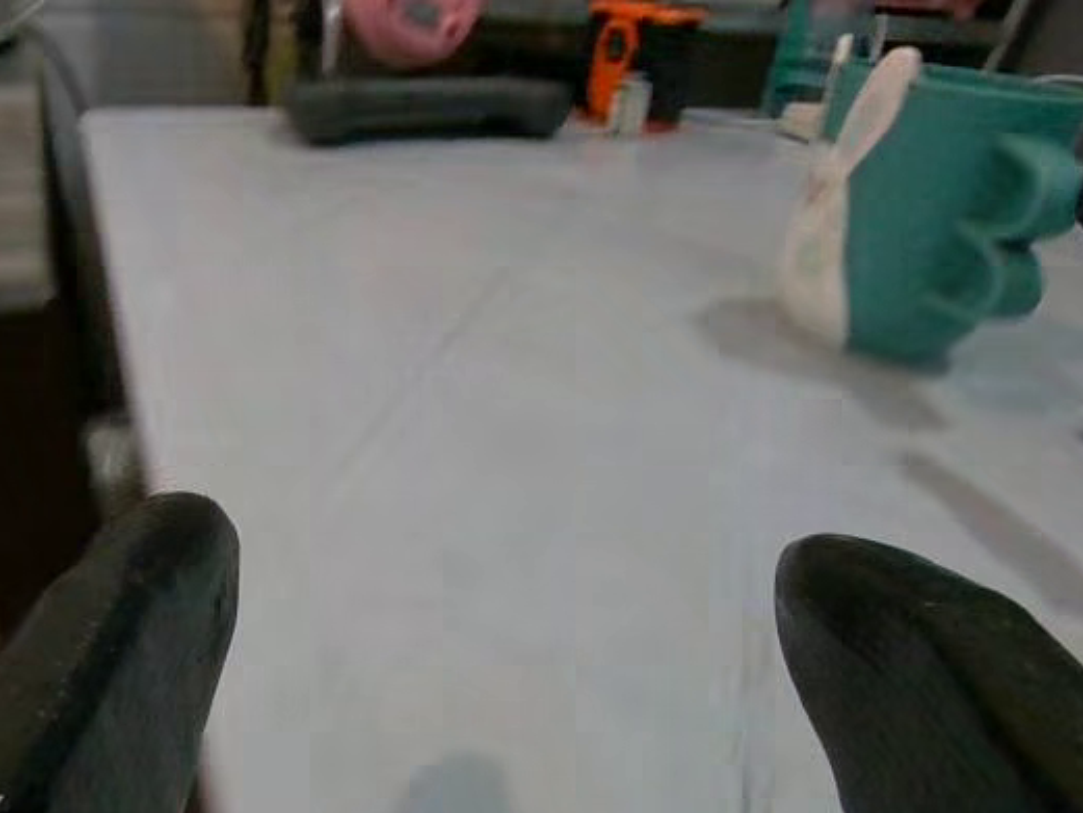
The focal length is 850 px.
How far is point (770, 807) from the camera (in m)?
0.151
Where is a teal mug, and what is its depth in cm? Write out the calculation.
Pixel: (948, 167)
Opposite edges: (812, 183), (1040, 238)
Apparent size = √((1040 - 812)² + (238 - 183)²) = 235 px
Physical size ≈ 7.5 cm
Depth = focal length × physical size / apparent size = 850 × 7.5 / 235 = 27.1 cm
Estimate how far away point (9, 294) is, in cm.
33.9
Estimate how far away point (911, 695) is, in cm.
7.4
